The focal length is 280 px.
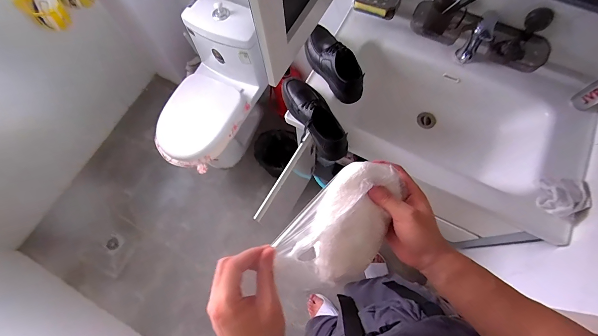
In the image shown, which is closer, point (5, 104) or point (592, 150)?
point (592, 150)

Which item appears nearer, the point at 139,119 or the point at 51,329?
the point at 51,329

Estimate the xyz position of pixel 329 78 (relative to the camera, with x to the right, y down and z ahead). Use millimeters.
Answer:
(91, -271, 856)

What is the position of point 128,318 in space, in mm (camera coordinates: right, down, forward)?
(-818, 723, 1364)

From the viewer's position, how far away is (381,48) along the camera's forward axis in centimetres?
103.4

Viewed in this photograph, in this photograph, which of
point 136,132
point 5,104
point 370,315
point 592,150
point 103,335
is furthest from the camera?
point 136,132

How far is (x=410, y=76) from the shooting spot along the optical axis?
3.355 ft

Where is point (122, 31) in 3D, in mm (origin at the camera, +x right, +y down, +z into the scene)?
(-1012, -785, 1630)

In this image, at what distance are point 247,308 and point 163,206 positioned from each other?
1.442 metres

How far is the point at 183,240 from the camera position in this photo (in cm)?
151.1

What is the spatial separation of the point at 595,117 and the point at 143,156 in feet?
7.035

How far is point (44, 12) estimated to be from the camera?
46.63 inches

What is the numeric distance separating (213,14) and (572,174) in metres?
1.385

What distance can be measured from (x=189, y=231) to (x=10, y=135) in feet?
3.175

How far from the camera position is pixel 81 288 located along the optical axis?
1.476 meters

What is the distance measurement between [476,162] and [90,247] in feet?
6.167

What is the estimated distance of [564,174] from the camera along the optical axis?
87.5 centimetres

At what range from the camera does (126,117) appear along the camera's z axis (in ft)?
6.088

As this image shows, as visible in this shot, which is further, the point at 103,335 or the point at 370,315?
the point at 103,335

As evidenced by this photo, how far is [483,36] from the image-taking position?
76.7 cm

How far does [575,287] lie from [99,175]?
2.143 meters

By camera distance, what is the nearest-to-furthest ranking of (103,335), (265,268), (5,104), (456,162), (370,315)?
(265,268) < (370,315) < (456,162) < (103,335) < (5,104)

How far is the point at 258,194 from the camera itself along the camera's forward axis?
5.117 ft
